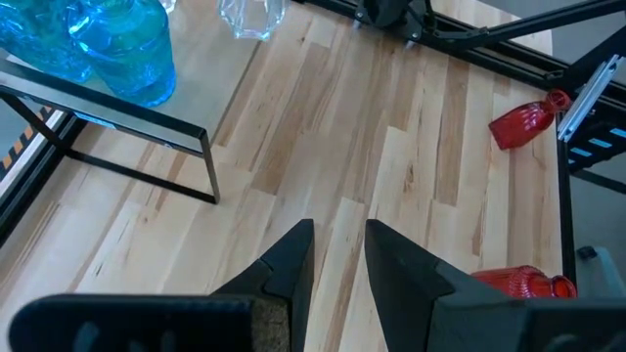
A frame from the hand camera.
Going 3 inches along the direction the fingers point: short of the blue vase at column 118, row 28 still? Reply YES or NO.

YES

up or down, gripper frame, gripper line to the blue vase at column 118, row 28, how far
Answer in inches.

The gripper-frame vertical offset from the gripper line to the blue vase at column 118, row 28 comes out to 3.1 inches up.

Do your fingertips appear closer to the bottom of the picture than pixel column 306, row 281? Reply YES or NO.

NO.

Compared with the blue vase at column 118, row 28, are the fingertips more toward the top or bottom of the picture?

The fingertips are closer to the bottom edge than the blue vase at column 118, row 28.

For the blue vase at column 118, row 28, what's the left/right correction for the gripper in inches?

Seen from the wrist camera, the blue vase at column 118, row 28 is offset from the fingertips by 5.9 inches to the left.

